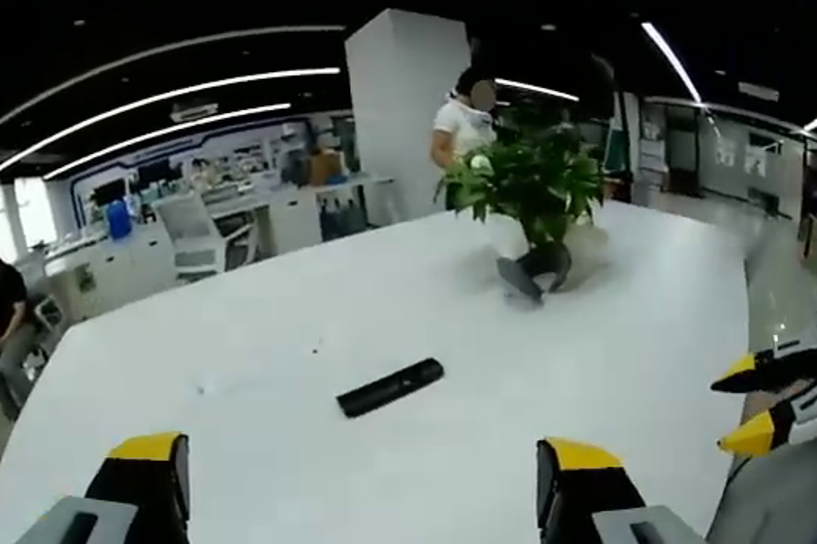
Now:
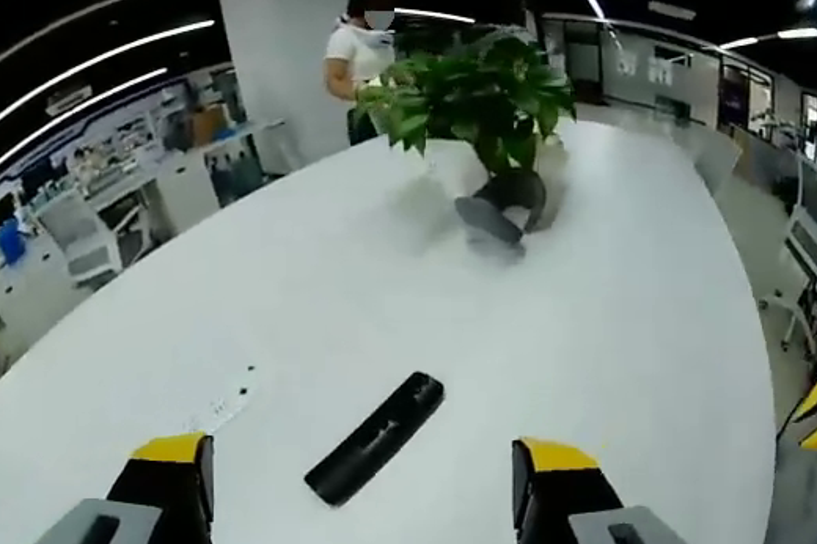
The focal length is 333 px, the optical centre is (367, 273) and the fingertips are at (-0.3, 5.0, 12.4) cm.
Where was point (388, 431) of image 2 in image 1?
[399, 385]
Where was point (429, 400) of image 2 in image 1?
[433, 375]
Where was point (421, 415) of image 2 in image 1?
[424, 383]
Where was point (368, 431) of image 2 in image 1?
[387, 382]
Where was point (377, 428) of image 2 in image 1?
[394, 382]
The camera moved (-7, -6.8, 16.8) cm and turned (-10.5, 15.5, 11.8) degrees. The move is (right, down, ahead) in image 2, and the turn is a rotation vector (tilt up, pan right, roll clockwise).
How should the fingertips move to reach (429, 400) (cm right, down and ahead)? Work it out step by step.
Match in image 1: (433, 375)
Lens distortion: small
Corrected for the turn = (433, 375) rotated by (10.5, -15.5, -11.8) degrees = (354, 304)
Parallax in y = 304 - 400 = -96 px
Pixels from centre = 304 - 273 = 31 px
Depth = (focal length * move down - pixels from centre * move ahead) / parallax = (333 * (-6.8) - 31 * 16.8) / (-96) = (-2264.4 - 520.8) / (-96) = -2785.2 / (-96) = 29.0 cm
Right of the camera ≈ 5.8 cm
Down from the camera ≈ 11.8 cm
From the fingertips = (right, down, depth) - fingertips = (5.8, 11.8, 29.0) - (-0.3, 5.0, 12.4) = (6.1, 6.8, 16.6) cm
Would closing now pinch that exact spot? no
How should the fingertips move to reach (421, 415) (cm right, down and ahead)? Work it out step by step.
Match in image 1: (424, 383)
Lens distortion: small
Corrected for the turn = (424, 383) rotated by (10.5, -15.5, -11.8) degrees = (347, 313)
Parallax in y = 313 - 415 = -102 px
Pixels from centre = 313 - 273 = 40 px
Depth = (focal length * move down - pixels from centre * move ahead) / parallax = (333 * (-6.8) - 40 * 16.8) / (-102) = (-2264.4 - 672) / (-102) = -2936.4 / (-102) = 28.8 cm
Right of the camera ≈ 5.1 cm
Down from the camera ≈ 13.2 cm
From the fingertips = (right, down, depth) - fingertips = (5.1, 13.2, 28.8) - (-0.3, 5.0, 12.4) = (5.4, 8.2, 16.4) cm
Would closing now pinch that exact spot? no
